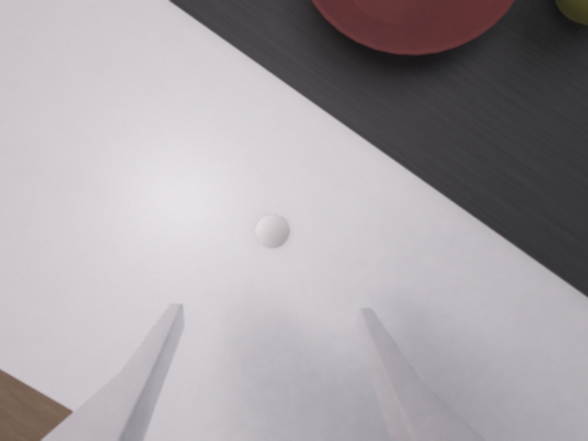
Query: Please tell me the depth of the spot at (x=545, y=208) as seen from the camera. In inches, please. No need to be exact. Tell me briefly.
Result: 10 in, roughly.
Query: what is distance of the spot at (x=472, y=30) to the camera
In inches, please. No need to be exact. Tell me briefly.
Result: 9 in or so.
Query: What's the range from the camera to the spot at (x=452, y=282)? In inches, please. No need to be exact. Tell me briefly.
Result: Estimated at 10 in.
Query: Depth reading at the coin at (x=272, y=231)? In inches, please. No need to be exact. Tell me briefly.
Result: About 9 in.
